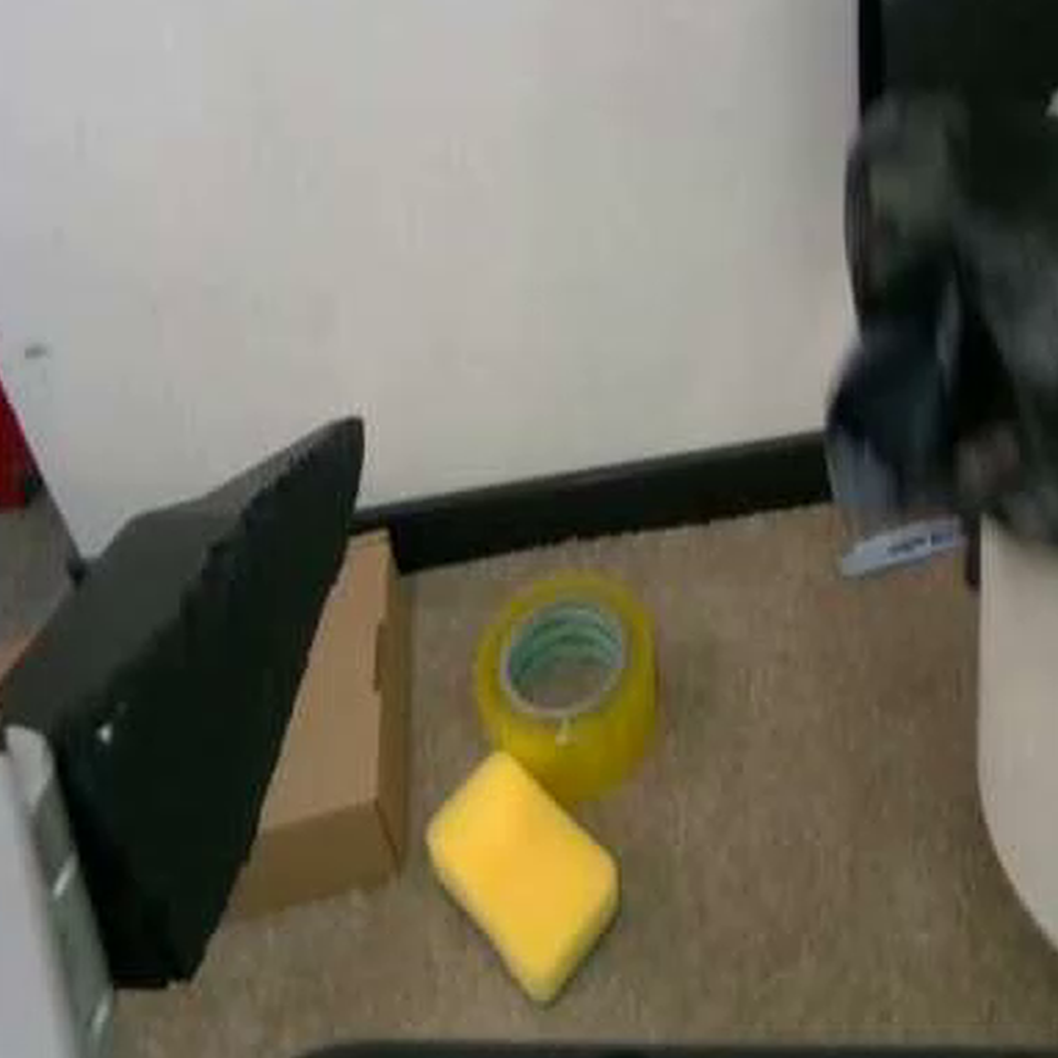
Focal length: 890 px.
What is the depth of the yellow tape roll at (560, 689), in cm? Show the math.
Actual size ~ 12.0 cm
Edges: (476, 689), (656, 689)
Size in the image = 656 - 476 = 180 px
Depth = focal length * actual size / size in the image = 890 * 12.0 / 180 = 59.3 cm
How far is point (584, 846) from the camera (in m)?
0.526
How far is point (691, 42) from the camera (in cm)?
56.9
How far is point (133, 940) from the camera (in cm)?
8.1
